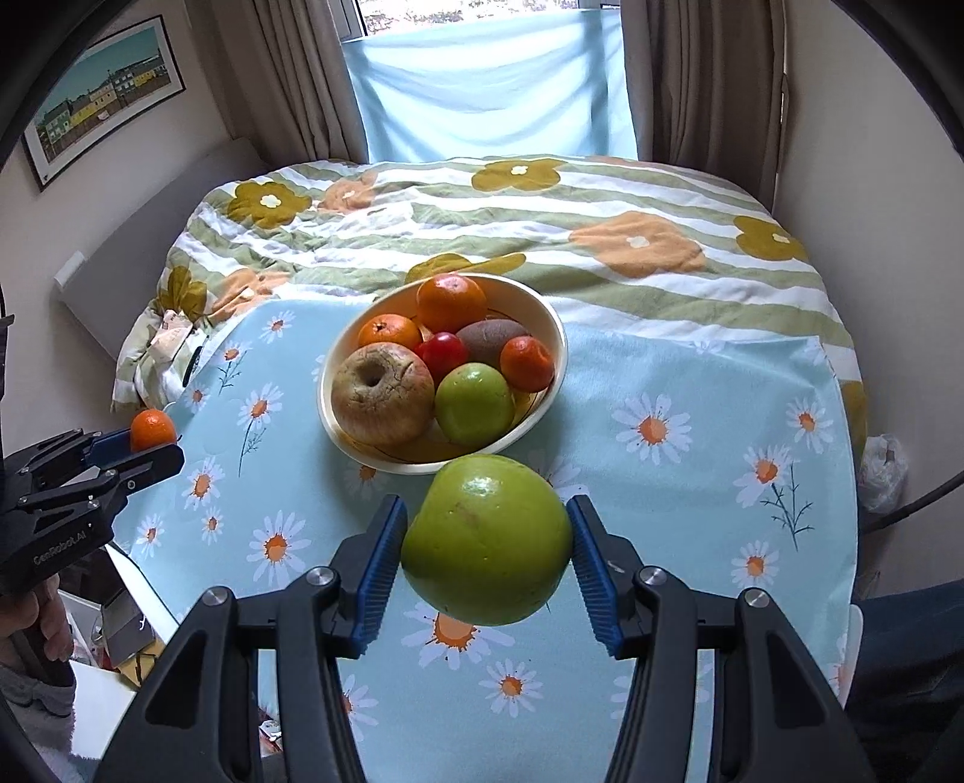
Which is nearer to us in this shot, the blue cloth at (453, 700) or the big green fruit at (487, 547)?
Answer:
the big green fruit
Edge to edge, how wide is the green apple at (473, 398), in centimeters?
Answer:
approx. 5.1 cm
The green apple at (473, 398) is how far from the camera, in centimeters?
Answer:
approx. 22.7 cm
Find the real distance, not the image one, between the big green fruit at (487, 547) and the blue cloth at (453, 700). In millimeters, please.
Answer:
approx. 164 mm
